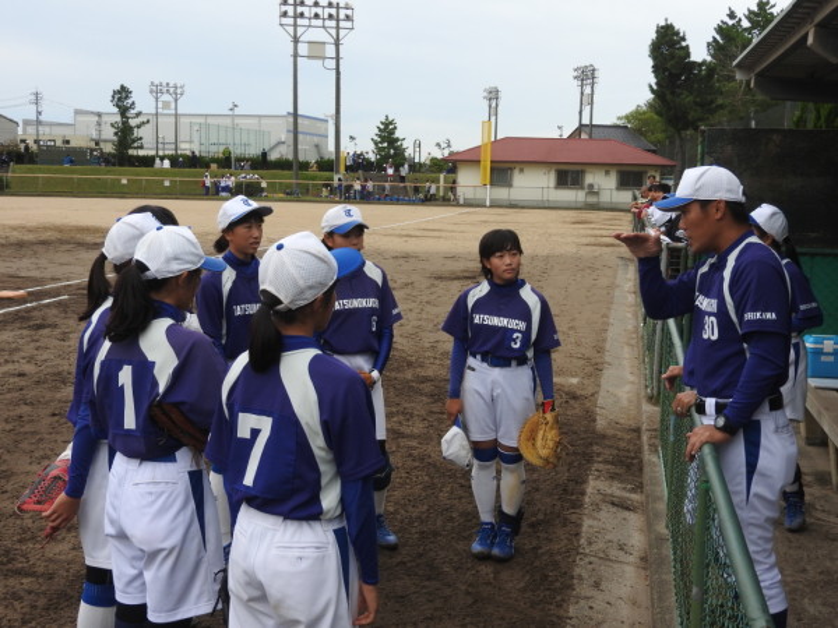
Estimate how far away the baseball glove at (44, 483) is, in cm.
345.0
